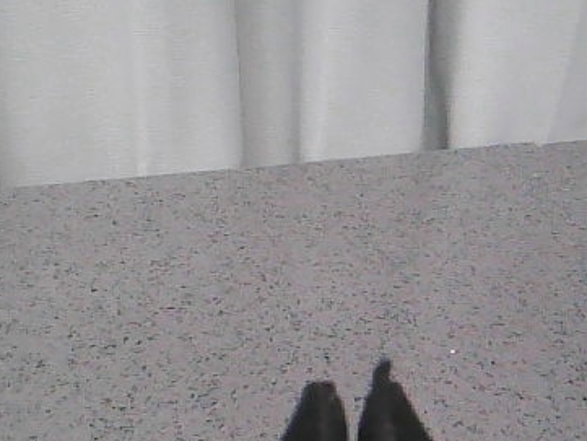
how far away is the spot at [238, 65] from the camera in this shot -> ~0.518 m
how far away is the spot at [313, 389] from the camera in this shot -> ~0.108 m
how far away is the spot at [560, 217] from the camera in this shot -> ~0.511 m
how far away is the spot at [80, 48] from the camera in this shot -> ~0.491 m
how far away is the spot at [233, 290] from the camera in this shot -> ~0.437 m
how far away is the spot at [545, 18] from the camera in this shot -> ~0.532 m
